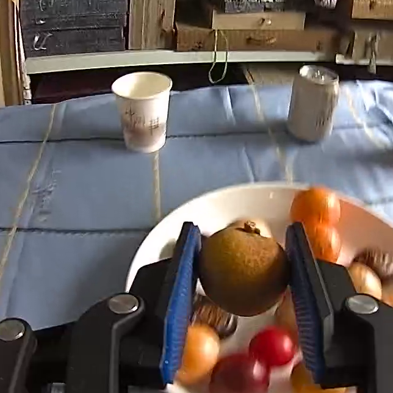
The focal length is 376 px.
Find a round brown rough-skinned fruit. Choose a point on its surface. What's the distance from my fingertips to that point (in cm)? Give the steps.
Where the fingertips would meet: pixel (240, 239), depth ≈ 13.1 cm
Round brown rough-skinned fruit: pixel (244, 275), depth ≈ 10.4 cm
Ahead = object depth - fingertip depth = 10.4 - 13.1 = -2.7 cm
Right of the fingertips ≈ 0.1 cm
Down from the fingertips ≈ 0.4 cm
Distance = √(ahead² + right² + down²) = √((-2.7)² + 0.1² + 0.4²) = 2.7 cm
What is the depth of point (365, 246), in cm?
34.4
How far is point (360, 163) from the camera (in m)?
0.488
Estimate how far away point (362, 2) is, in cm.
122.9
